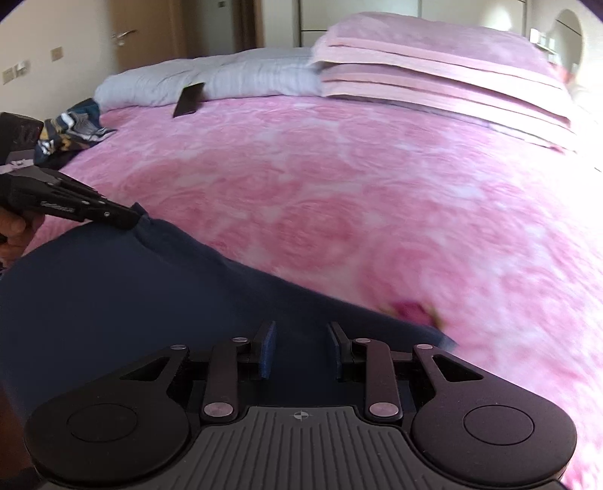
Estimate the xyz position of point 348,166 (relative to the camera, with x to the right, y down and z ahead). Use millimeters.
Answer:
(72, -132, 373)

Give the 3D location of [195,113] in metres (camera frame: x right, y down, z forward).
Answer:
(-0.272, -0.395, 0.644)

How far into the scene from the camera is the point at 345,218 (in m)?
0.279

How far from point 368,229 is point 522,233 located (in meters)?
0.207

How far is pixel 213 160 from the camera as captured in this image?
0.399 m

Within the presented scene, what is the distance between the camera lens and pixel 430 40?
477mm

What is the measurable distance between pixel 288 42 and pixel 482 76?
1.694 m

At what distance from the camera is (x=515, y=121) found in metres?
0.496

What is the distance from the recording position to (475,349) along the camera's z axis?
0.163 metres

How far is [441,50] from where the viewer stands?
47.2cm

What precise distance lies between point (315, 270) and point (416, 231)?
115 mm

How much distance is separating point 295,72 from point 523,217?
64.4 cm

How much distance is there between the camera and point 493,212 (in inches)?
11.47

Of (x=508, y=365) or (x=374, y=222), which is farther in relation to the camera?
(x=374, y=222)

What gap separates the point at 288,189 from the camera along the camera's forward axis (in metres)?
0.325

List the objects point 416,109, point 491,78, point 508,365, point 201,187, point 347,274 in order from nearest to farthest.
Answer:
point 508,365 → point 347,274 → point 201,187 → point 491,78 → point 416,109

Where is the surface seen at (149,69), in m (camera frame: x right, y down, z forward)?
(-0.546, -0.707, 0.754)

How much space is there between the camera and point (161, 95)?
2.398 feet

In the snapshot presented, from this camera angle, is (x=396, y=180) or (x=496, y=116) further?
(x=496, y=116)

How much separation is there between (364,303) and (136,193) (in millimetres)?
335

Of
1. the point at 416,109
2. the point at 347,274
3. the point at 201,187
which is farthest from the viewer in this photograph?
the point at 416,109

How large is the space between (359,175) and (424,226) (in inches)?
4.88

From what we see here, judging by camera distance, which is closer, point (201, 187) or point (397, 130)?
point (201, 187)
